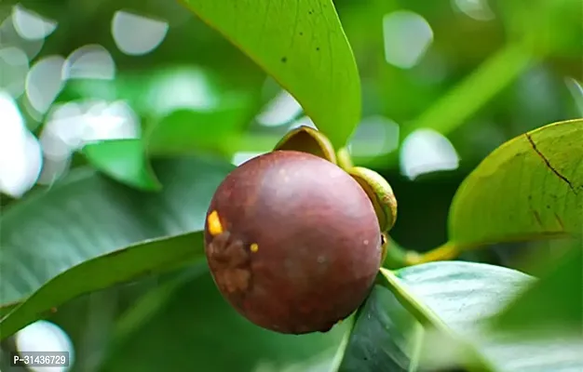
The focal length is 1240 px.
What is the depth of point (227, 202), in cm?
39.4
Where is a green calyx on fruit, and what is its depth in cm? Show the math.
Pixel: (345, 162)
Endpoints: (293, 129), (396, 210)
Span in the image = √((396 − 293)² + (210 − 129)²) = 131 px
Real span ≈ 4.5 cm
Distance = focal length × real span / span in the image = 1240 × 4.5 / 131 = 42.6 cm
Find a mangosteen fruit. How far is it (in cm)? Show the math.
Pixel: (292, 241)
Endpoints: (250, 161), (335, 323)
Span in the image = √((335 − 250)² + (323 − 161)²) = 183 px
Real span ≈ 5.8 cm
Distance = focal length × real span / span in the image = 1240 × 5.8 / 183 = 39.3 cm
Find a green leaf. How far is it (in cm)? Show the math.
Pixel: (523, 190)
Endpoints: (450, 241), (582, 148)
Span in the image = √((582 − 450)² + (241 − 148)²) = 161 px
Real span ≈ 5.5 cm
Distance = focal length × real span / span in the image = 1240 × 5.5 / 161 = 42.4 cm
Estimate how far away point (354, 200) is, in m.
0.40
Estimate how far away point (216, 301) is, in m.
0.51
